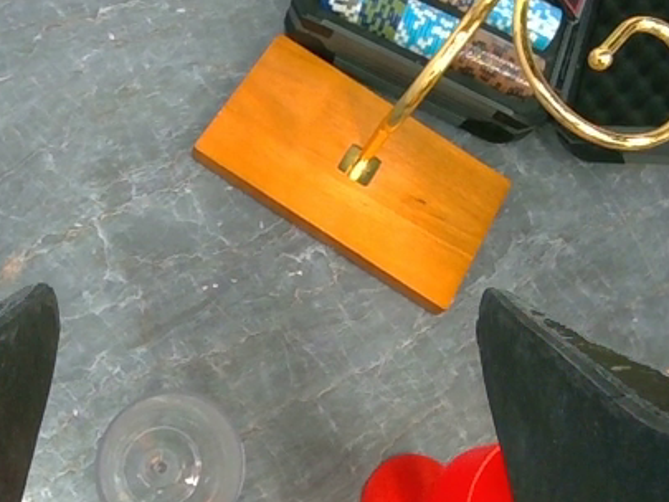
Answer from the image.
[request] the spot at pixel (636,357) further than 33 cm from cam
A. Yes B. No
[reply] A.
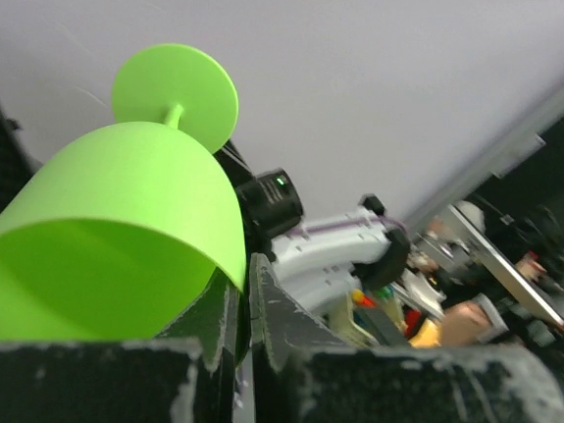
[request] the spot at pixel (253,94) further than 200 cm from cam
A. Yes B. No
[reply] B.
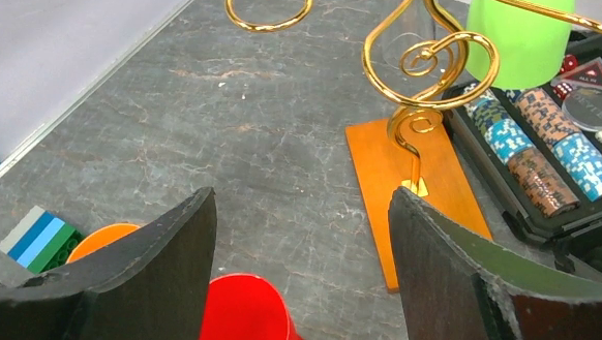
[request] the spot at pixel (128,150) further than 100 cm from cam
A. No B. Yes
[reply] A.
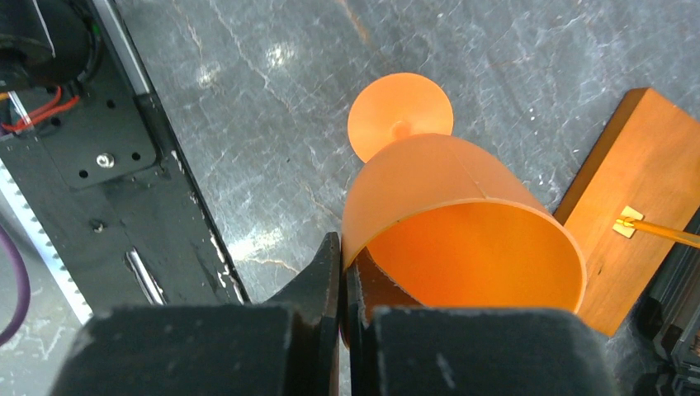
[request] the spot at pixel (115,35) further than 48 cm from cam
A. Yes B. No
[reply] B.
